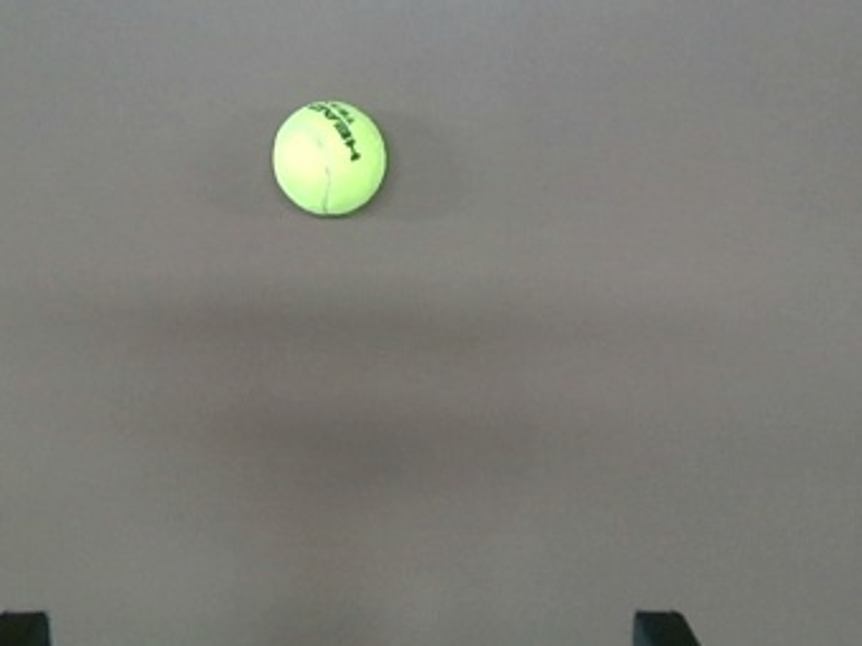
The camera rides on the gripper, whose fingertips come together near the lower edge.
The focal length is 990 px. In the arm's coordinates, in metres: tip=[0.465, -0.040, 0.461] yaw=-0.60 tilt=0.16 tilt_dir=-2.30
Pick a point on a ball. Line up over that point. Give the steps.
Ball: pixel (329, 143)
Spot straight below the gripper: (405, 171)
Error right in the image ~ -0.041 m
Error up in the image ~ 0.025 m
Image right, in the arm's axes = (cos(yaw), sin(yaw)) = (cos(-0.60), sin(-0.60)) = (0.825, -0.565)
Image up, in the arm's axes = (-sin(yaw), cos(yaw)) = (0.565, 0.825)
Move = error right * image right + error up * image up = -0.041 * (0.825, -0.565) + 0.025 * (0.565, 0.825) = (-0.020, 0.044) m
Target = tip + move = (0.465, -0.040) + (-0.020, 0.044) = (0.445, 0.004) m
Distance to move = sqrt((-0.020)**2 + 0.044**2) = 0.048 m
Lined up before the move (within 0.02 m)? 0.048 >= 0.02, so no
